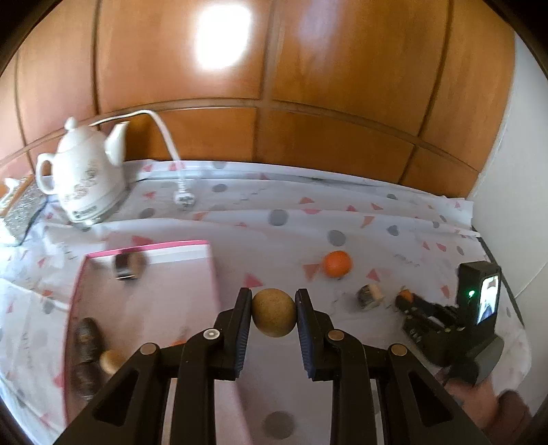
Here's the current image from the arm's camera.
Rebuilding this photo as paper cutout layers, should the small round yellow-brown fruit at (273, 308) be placed behind the white kettle at (99, 158)? Format: JSON
Answer: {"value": "no"}
Would the small round yellow-brown fruit at (273, 308) need a longer hook than the orange at (337, 263) to pull it in to the camera? Format: JSON
Answer: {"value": "no"}
If the picture were flipped upside down, would the white kettle at (99, 158) be below the small round yellow-brown fruit at (273, 308)? Format: JSON
Answer: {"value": "yes"}
To slide the white kettle at (99, 158) toward the orange at (337, 263), which way should I push it, right or left, from the camera's view? Format: JSON
Answer: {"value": "right"}
If a tool must reach the orange at (337, 263) from the side facing the white kettle at (99, 158), is that left or right, from the camera's view? Format: JSON
Answer: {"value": "left"}
